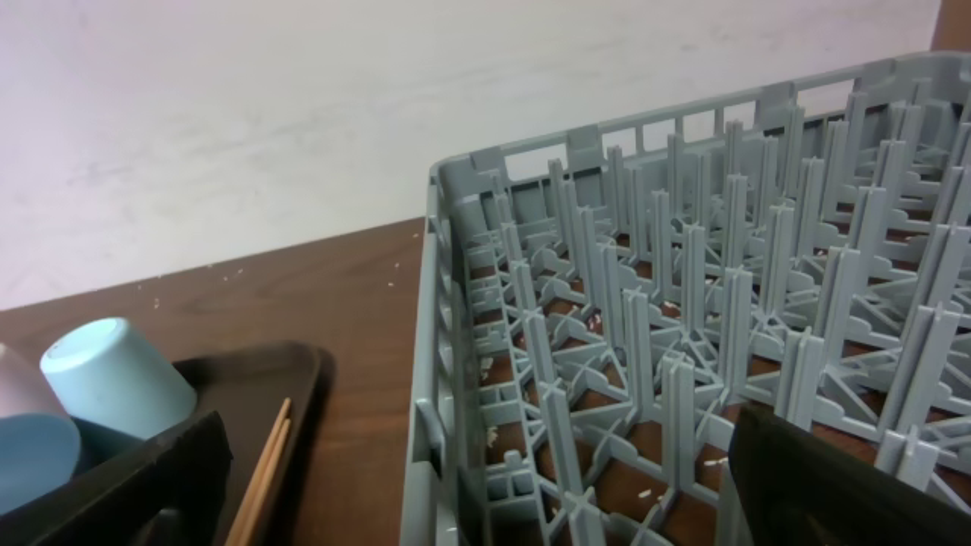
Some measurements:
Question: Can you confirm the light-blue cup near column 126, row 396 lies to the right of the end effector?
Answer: nope

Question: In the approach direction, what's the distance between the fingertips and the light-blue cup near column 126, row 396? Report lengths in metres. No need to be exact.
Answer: 0.20

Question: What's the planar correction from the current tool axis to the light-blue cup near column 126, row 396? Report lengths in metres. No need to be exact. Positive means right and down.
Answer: (-0.25, 0.15)

